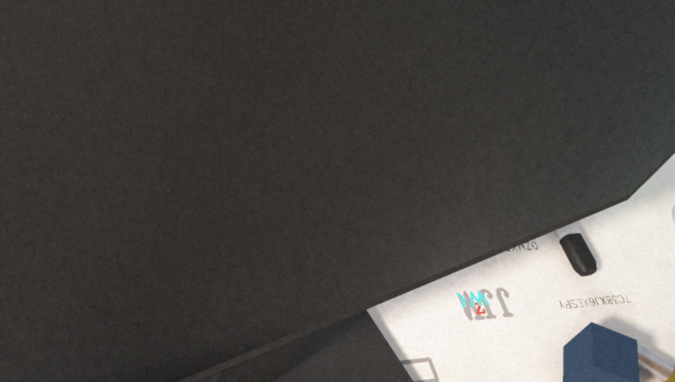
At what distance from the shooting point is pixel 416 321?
2.041ft

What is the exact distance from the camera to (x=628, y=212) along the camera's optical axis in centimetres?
77.4

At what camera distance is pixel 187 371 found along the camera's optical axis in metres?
0.411

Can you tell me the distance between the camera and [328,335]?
577 mm

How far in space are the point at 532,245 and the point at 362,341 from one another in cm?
18.7

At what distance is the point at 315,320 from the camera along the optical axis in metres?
0.455

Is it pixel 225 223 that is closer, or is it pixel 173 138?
pixel 173 138

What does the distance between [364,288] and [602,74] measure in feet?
0.487

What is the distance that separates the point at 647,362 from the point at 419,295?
0.560 feet

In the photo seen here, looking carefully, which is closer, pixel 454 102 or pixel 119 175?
pixel 119 175

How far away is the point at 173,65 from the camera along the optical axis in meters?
0.223

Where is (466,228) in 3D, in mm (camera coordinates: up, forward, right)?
(-19, 471, 64)

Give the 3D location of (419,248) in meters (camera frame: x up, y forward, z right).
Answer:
(-0.027, 0.454, 0.039)

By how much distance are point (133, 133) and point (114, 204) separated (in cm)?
3.1

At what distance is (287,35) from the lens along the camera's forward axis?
0.239 meters

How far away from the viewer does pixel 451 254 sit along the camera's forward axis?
494 millimetres

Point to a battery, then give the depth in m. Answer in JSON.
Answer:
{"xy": [655, 364], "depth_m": 0.664}
